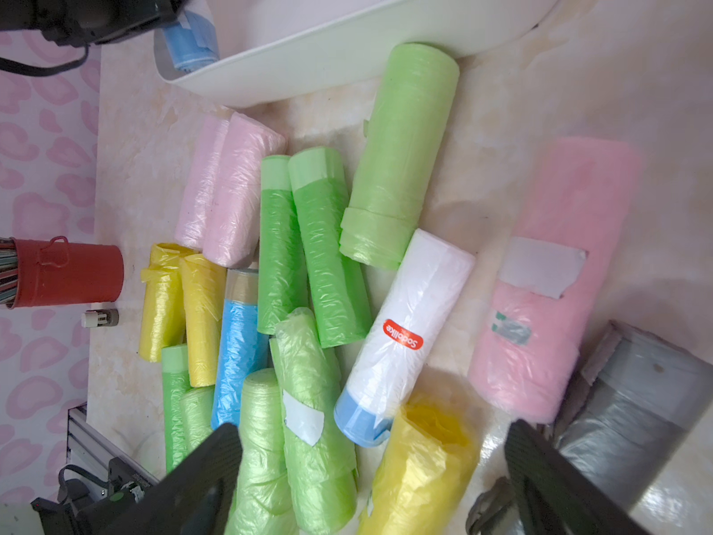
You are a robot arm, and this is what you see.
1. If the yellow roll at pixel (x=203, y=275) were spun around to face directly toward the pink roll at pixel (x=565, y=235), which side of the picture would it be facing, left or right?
right
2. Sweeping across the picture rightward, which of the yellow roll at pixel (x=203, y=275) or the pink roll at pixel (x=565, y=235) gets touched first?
the yellow roll
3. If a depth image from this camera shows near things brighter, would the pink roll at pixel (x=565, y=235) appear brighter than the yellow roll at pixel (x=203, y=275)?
yes
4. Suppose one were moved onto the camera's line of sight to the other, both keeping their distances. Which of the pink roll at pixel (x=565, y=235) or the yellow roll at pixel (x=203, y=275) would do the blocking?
the pink roll
